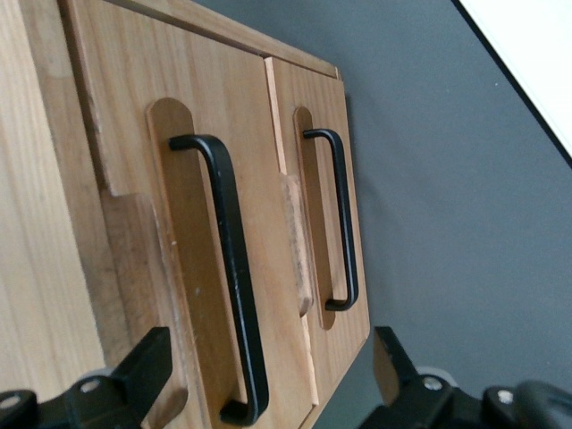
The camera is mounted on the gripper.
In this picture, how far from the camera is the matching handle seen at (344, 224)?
approximately 12.3 inches

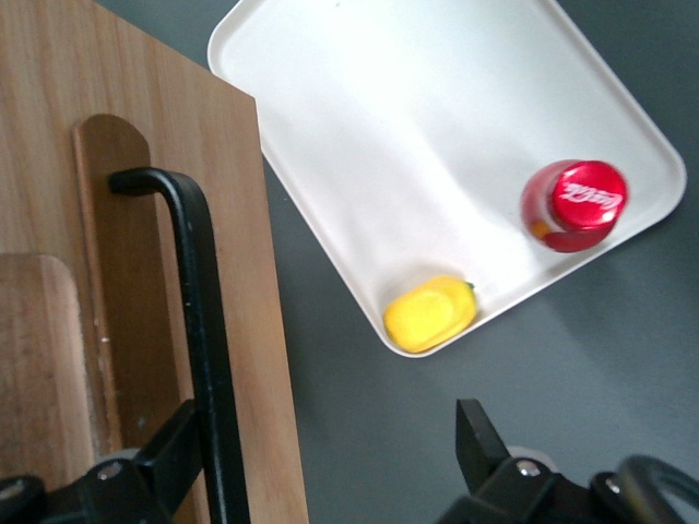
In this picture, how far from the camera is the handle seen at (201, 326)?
approximately 4.9 inches

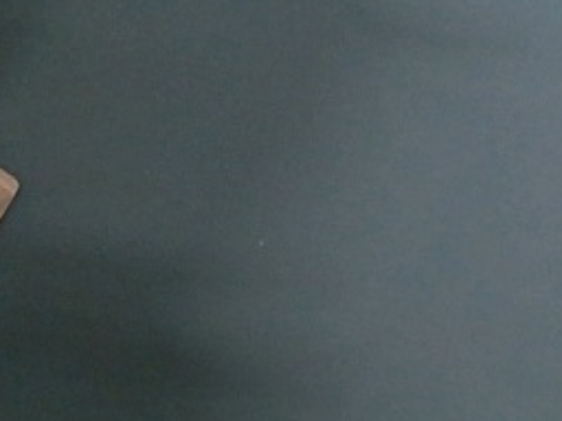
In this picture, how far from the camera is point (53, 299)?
approximately 26.0 inches

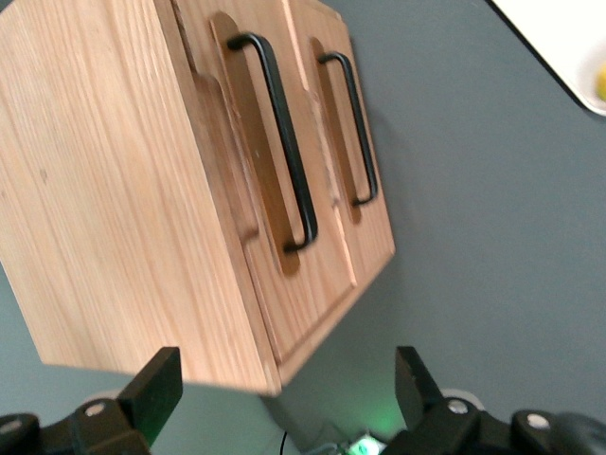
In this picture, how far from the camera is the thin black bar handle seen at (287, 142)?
approximately 10.7 inches

